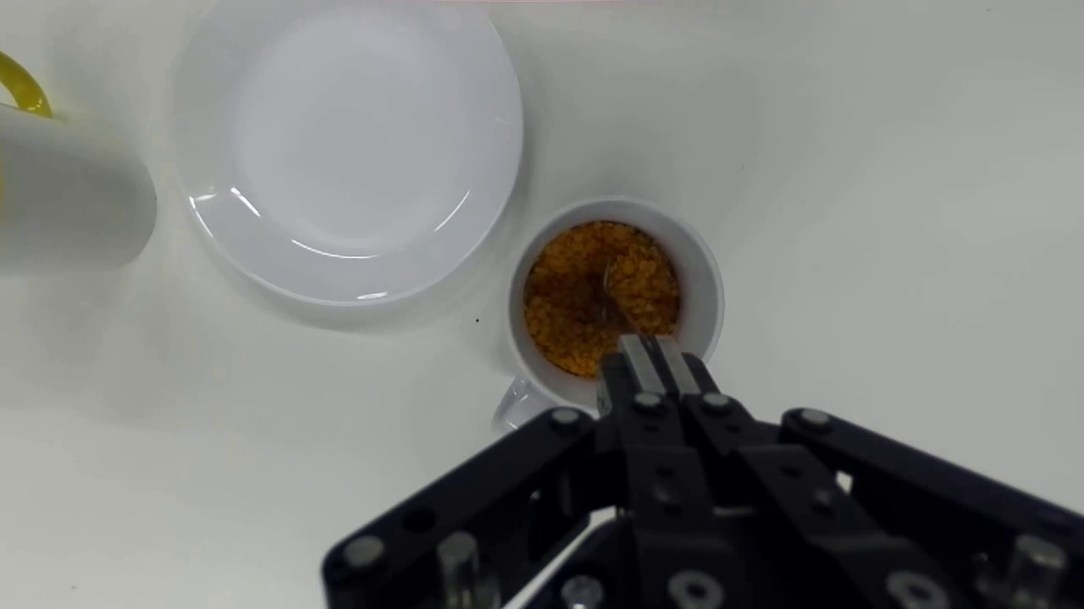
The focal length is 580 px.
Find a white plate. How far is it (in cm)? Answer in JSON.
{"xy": [347, 143], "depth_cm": 32.2}
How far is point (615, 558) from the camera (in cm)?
8.6
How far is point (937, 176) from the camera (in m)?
0.32
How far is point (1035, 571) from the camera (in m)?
0.08
